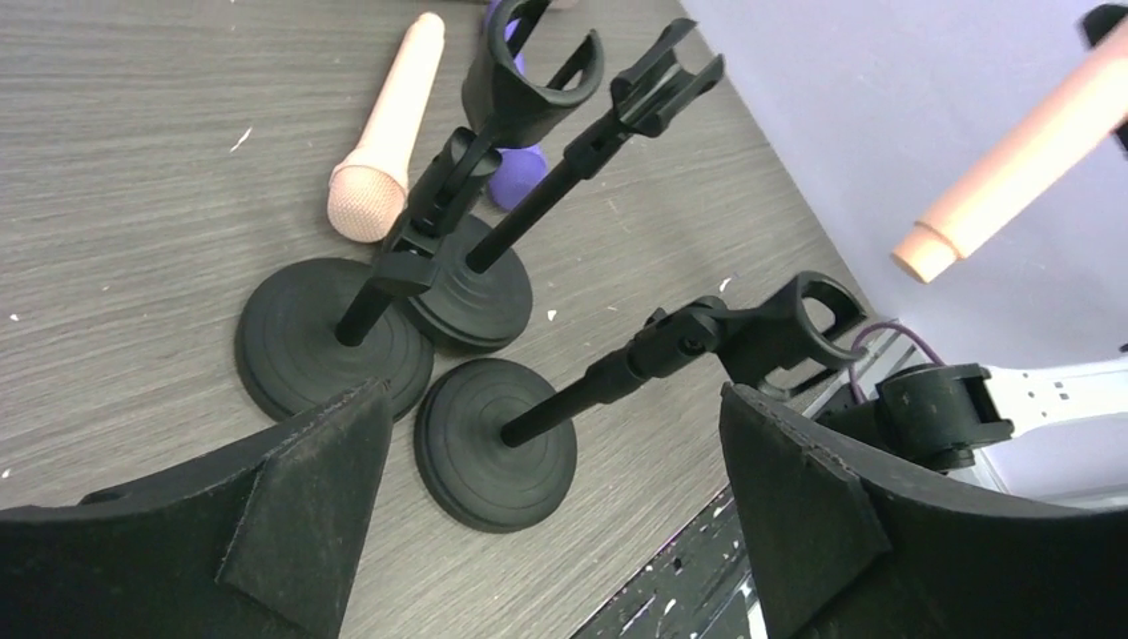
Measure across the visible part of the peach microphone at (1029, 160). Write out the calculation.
Physical span ~ 3.2 cm
Opposite edges: (1006, 136), (1051, 183)
Span in the image = sqrt((1051 - 1006)**2 + (183 - 136)**2) = 65 px
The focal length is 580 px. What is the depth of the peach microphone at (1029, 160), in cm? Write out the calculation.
Distance = focal length * physical span / span in the image = 580 * 3.2 / 65 = 28.6 cm
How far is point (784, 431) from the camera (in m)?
0.10
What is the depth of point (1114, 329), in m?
0.64
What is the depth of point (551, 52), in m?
0.59
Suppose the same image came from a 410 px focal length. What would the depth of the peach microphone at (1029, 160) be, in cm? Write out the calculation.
Distance = focal length * physical span / span in the image = 410 * 3.2 / 65 = 20.2 cm
